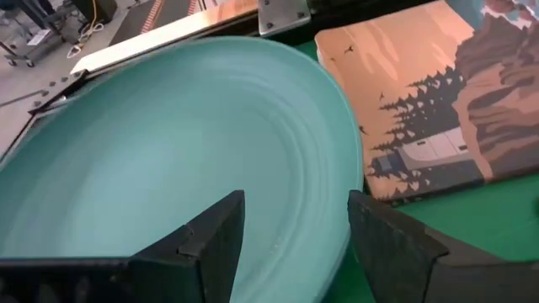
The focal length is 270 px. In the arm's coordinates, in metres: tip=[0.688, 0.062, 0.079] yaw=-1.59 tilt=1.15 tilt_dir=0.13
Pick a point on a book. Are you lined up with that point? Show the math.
Book: at (433, 66)
Spot straight below the gripper: (317, 243)
Error right in the image ~ 0.094 m
Error up in the image ~ 0.106 m
Image right, in the arm's axes = (cos(yaw), sin(yaw)) = (cos(-1.59), sin(-1.59)) = (-0.019, -1.000)
Image up, in the arm's axes = (-sin(yaw), cos(yaw)) = (1.000, -0.019)
Move = error right * image right + error up * image up = 0.094 * (-0.019, -1.000) + 0.106 * (1.000, -0.019) = (0.104, -0.096) m
New position = tip + move = (0.688, 0.062) + (0.104, -0.096) = (0.792, -0.034) m
Length of the move = sqrt(0.104**2 + (-0.096)**2) = 0.142 m
Lined up (within 0.02 m)? 0.142 >= 0.02, so no
